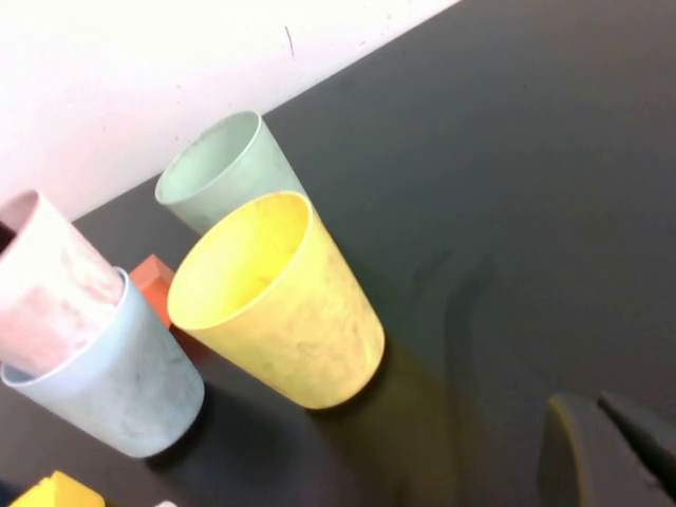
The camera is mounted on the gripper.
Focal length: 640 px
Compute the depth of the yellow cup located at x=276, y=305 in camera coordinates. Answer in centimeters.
25.1cm
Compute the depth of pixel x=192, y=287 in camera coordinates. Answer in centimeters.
29.7cm
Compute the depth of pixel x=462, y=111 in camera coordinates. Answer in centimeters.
41.6cm
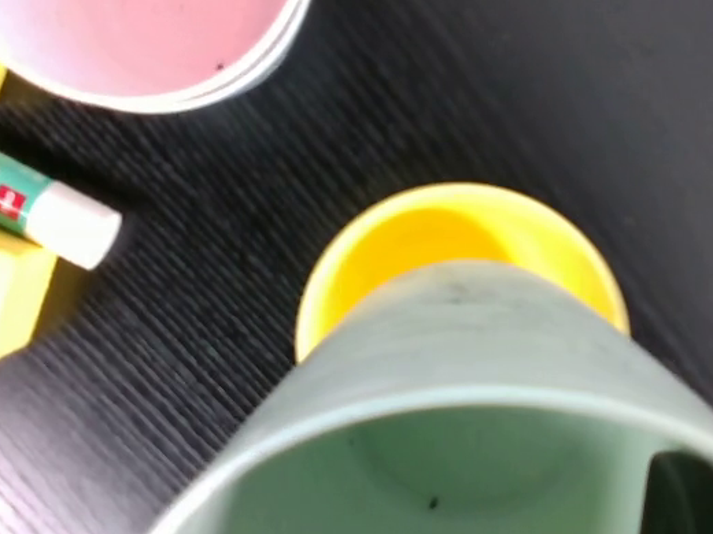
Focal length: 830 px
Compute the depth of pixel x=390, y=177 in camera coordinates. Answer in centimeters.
29.0cm
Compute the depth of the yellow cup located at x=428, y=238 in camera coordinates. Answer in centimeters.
26.7cm
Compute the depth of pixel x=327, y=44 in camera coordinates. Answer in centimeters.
28.4cm
